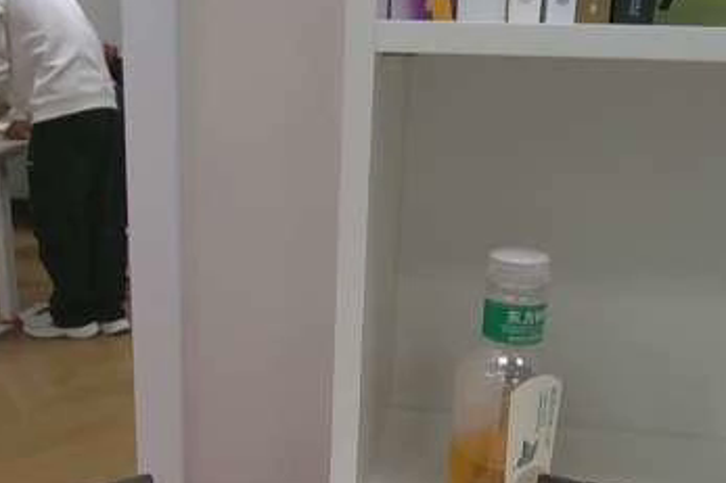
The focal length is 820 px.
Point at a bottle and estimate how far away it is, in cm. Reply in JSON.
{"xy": [507, 404], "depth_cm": 53.4}
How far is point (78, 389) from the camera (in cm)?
268.9
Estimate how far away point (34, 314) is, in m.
3.300
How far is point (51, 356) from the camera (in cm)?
297.4
